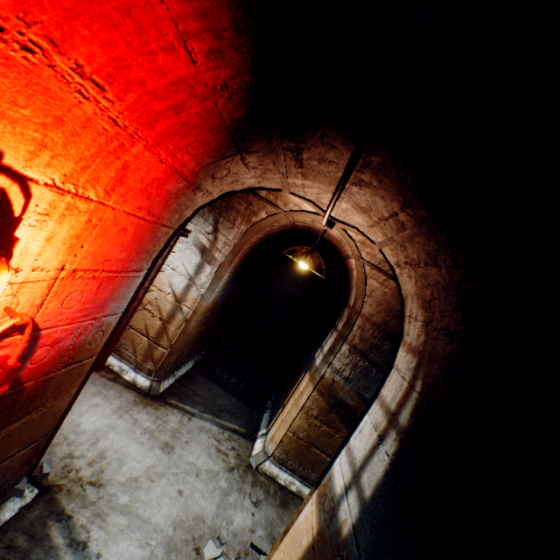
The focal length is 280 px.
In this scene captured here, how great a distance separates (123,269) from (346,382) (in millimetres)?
3006

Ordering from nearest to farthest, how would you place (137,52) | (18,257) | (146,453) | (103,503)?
1. (137,52)
2. (18,257)
3. (103,503)
4. (146,453)

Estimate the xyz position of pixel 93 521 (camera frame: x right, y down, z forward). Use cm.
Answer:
(-144, 186, 216)

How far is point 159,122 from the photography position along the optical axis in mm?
1056

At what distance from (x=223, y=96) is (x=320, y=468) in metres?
4.17

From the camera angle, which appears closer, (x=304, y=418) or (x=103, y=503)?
(x=103, y=503)

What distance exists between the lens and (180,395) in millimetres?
4145

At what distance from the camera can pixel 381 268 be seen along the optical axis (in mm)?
3111

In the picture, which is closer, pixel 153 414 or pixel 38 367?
pixel 38 367

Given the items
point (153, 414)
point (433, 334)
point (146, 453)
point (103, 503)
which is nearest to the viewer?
point (433, 334)

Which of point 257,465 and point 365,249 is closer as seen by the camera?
point 365,249

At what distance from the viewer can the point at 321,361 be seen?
12.2 feet

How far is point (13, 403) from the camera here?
55.8 inches

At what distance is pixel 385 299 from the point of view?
11.1ft

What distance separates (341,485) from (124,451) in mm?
2368

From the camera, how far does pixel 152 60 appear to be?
0.81 m

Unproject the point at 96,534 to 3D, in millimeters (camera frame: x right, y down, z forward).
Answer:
(-1372, 1903, 2096)

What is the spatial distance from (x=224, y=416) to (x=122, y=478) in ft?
5.93

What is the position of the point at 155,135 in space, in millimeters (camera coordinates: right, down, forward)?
(-487, -566, 1095)

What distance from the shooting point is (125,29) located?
70 centimetres

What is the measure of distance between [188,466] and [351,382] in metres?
2.13

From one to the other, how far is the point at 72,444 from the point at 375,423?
2753 millimetres

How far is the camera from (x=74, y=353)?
65.2 inches
